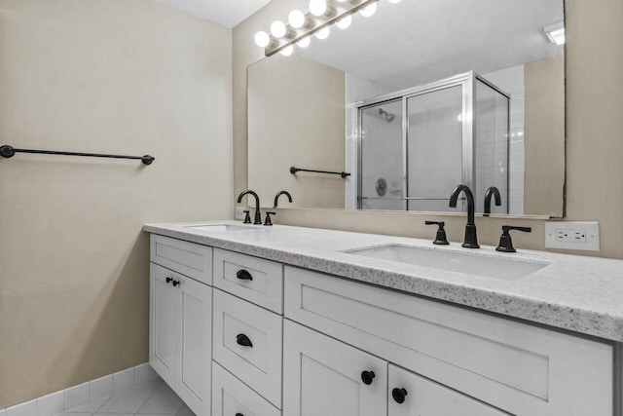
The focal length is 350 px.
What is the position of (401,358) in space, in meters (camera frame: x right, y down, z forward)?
(0.20, 0.33, 0.78)

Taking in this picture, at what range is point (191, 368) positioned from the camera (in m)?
1.58

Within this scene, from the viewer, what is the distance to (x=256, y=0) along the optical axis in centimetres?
213

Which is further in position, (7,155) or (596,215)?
(7,155)

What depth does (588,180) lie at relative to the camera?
106cm

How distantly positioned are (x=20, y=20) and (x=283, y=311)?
1.82m

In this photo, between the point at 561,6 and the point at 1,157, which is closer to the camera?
the point at 561,6

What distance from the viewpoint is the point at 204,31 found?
7.52 feet

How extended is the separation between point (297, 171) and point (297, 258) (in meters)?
1.06

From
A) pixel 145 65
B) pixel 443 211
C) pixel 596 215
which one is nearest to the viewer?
pixel 596 215

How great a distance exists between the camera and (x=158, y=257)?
1920 millimetres

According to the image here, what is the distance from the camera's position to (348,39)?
1.75m

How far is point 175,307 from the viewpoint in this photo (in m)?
1.72

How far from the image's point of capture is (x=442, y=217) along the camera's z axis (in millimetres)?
1380

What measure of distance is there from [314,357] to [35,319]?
4.99 ft

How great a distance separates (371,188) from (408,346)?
0.95 meters

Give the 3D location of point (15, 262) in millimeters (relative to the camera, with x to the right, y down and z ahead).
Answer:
(-1373, 252, 1636)

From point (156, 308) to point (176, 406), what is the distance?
51 cm

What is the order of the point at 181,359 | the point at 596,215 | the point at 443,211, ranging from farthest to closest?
the point at 181,359
the point at 443,211
the point at 596,215

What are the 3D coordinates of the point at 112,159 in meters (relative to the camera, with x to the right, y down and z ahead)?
(-1.07, -0.26, 1.90)

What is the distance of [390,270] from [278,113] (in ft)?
5.11

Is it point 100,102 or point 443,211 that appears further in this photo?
point 100,102

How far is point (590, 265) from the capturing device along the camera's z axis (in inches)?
36.0
